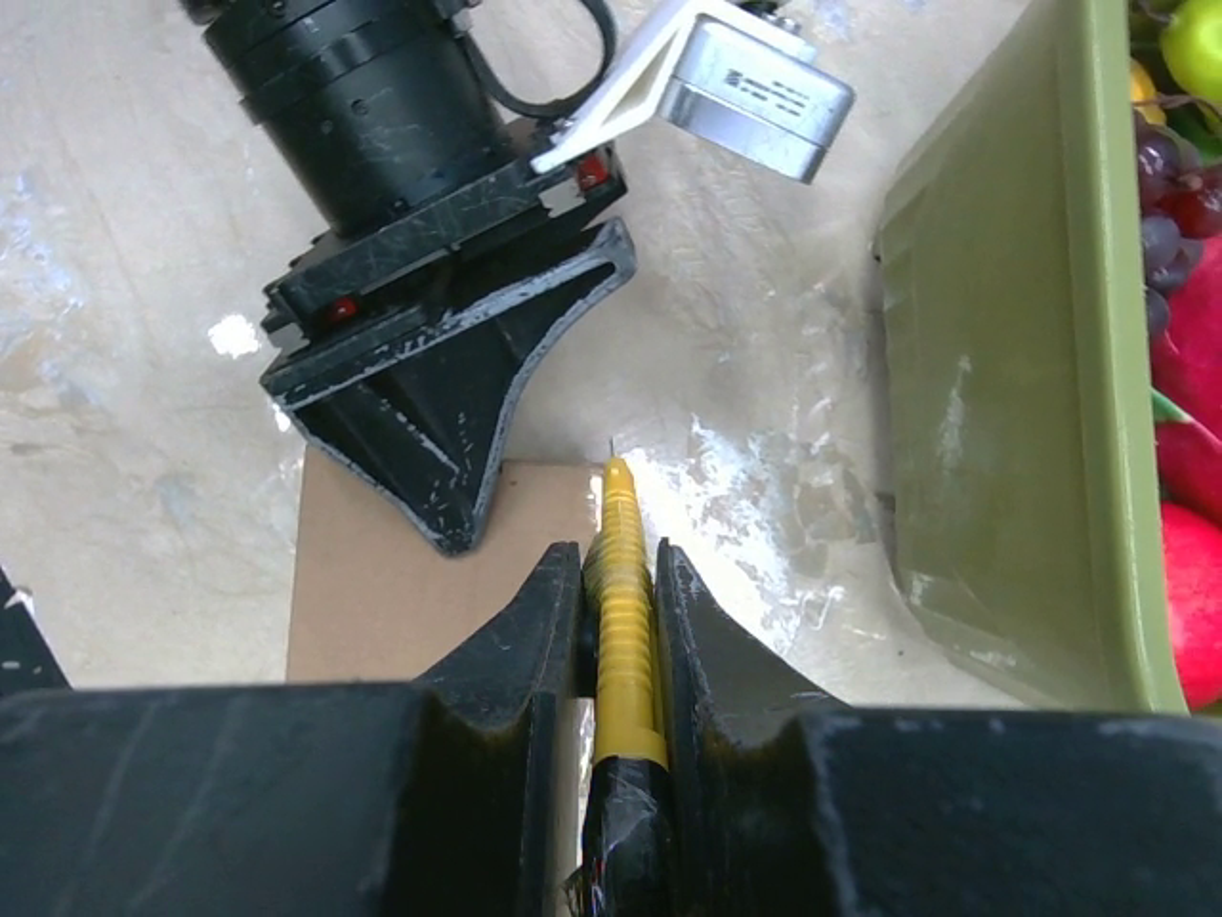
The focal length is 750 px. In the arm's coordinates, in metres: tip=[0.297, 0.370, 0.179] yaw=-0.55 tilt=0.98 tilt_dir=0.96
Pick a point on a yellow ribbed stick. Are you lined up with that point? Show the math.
Yellow ribbed stick: at (625, 702)
Spot straight below the gripper: (619, 560)
Offset right in the picture ~ -0.003 m
Offset up in the picture ~ -0.017 m
Picture right, in the arm's axes = (cos(yaw), sin(yaw)) = (cos(-0.55), sin(-0.55)) = (0.853, -0.523)
Picture up, in the arm's axes = (-sin(yaw), cos(yaw)) = (0.523, 0.853)
Move = offset right * picture right + offset up * picture up = -0.003 * (0.853, -0.523) + (-0.017) * (0.523, 0.853) = (-0.011, -0.013) m
Goal = tip + move = (0.297, 0.370) + (-0.011, -0.013) = (0.286, 0.357) m
Length of the move = sqrt((-0.011)**2 + (-0.013)**2) = 0.017 m
Lined up (within 0.02 m)? 0.017 < 0.02, so yes
